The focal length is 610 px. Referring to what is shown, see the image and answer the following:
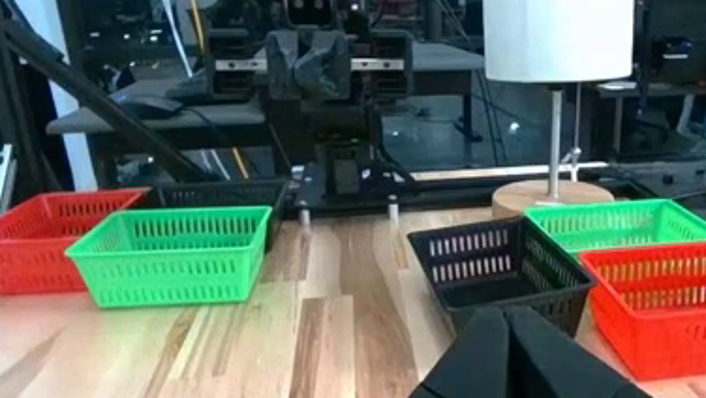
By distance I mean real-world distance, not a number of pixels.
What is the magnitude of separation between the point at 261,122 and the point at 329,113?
42.4cm

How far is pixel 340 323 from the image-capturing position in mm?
500

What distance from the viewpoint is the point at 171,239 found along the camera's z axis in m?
0.636

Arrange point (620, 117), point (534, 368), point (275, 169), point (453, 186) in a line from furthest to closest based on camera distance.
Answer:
point (620, 117)
point (275, 169)
point (453, 186)
point (534, 368)

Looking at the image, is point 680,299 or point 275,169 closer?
point 680,299

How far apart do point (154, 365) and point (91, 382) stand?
4.1 cm

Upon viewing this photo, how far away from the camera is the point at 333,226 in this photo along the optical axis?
72.3cm

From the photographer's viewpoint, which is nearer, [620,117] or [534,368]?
[534,368]

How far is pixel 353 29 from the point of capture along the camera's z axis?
1.911ft

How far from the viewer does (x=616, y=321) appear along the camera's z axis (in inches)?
15.35

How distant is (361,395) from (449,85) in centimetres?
82.6

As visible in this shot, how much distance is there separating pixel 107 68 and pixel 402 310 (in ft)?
11.715

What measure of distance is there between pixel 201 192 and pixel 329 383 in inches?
13.44

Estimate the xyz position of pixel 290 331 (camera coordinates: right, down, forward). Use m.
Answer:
(-0.048, 0.105, 0.494)

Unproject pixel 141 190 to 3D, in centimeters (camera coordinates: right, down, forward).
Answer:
(-21.8, -0.8, 68.7)

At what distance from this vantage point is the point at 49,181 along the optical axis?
75.8 cm

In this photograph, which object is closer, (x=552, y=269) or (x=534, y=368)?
(x=534, y=368)

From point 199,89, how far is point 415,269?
0.798m

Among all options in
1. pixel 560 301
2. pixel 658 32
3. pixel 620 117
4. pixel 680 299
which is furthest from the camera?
pixel 620 117

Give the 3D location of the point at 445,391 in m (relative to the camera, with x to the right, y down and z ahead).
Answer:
(0.011, 0.023, 0.070)

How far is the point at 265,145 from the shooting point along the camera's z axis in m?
1.143

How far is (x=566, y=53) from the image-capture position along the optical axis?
1.865 ft

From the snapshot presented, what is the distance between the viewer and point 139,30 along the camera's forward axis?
11.977ft
